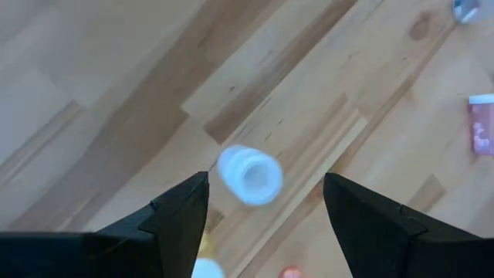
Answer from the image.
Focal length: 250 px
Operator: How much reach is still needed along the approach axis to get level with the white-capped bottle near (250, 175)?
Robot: 0.033 m
